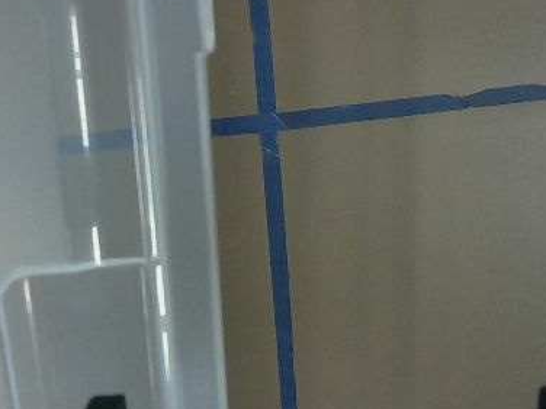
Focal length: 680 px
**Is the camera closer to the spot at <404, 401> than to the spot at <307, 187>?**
no

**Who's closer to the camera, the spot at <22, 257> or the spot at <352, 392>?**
the spot at <22, 257>

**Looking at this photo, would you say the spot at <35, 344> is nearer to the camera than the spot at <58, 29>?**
no

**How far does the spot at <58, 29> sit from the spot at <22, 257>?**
121 mm

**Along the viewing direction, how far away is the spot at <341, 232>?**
390 mm

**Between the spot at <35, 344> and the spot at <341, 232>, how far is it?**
180 mm

